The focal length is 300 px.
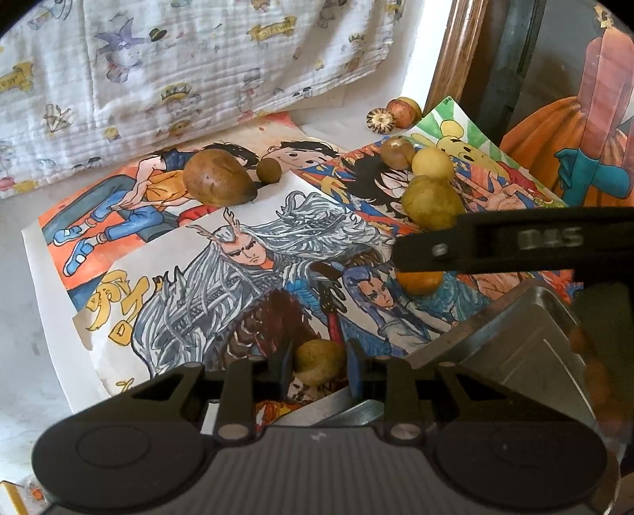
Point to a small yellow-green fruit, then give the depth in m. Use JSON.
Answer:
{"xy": [319, 359], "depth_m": 0.140}

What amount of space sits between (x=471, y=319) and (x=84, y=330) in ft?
0.851

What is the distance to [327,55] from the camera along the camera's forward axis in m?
0.353

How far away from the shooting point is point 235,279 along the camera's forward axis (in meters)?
0.197

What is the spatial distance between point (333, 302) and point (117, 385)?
0.473 feet

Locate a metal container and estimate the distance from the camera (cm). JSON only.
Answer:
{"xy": [515, 345], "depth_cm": 19.3}

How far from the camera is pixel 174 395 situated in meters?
0.073

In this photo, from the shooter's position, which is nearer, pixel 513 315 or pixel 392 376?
pixel 392 376

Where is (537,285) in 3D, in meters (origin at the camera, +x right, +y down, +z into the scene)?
(0.204, 0.009, 0.221)

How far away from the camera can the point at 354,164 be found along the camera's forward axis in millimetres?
361

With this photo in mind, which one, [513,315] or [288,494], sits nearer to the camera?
[288,494]

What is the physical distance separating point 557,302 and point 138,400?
31.6 centimetres

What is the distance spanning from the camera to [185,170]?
0.762 feet

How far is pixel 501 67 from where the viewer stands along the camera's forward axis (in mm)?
529

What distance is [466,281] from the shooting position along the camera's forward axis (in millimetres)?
240

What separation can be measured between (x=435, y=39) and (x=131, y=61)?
608 mm

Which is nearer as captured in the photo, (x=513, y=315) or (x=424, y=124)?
(x=513, y=315)

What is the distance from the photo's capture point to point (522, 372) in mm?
177

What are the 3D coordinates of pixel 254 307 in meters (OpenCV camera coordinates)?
(-0.041, 0.020, 0.181)
